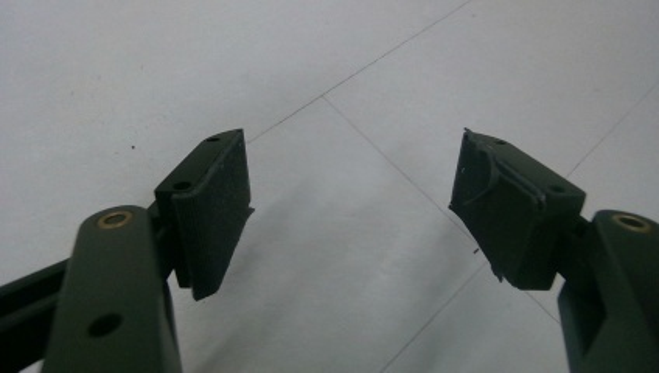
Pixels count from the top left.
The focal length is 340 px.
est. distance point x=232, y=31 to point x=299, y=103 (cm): 5.6
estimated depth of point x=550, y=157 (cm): 13.9
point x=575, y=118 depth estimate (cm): 14.7
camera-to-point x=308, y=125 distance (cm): 14.2
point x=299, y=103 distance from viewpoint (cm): 14.7
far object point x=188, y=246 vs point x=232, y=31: point x=232, y=31
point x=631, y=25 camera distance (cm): 17.1
